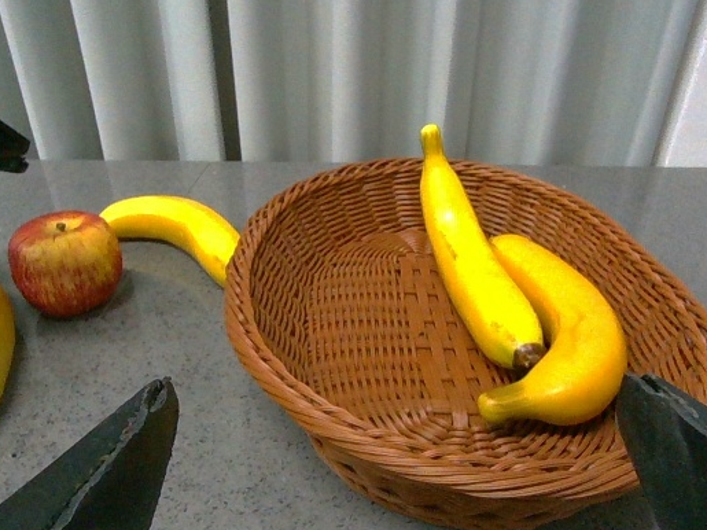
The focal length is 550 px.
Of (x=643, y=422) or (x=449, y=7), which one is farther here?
(x=449, y=7)

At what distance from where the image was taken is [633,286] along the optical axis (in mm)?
329

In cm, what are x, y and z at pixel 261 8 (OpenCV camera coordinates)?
(-10.2, -28.2, 59.7)

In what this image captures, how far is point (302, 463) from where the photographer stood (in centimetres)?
27.5

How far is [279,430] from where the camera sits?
0.961 ft

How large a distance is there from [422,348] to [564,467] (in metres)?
0.139

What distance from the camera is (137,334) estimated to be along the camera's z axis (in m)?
0.361

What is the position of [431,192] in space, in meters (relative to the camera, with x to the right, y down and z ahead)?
(0.055, -0.051, 0.391)

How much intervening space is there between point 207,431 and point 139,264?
0.654 feet

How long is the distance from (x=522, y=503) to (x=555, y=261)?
0.192 m

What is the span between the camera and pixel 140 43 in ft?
2.081

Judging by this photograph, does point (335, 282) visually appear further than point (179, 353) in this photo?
Yes

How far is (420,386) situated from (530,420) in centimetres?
6.0

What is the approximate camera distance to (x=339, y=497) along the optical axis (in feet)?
0.850

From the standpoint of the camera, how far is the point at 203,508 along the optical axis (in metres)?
0.251

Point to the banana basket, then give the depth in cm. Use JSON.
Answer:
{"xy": [309, 345], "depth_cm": 33.3}

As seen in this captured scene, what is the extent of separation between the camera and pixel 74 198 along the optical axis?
558 mm

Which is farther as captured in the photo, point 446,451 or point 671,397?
point 446,451
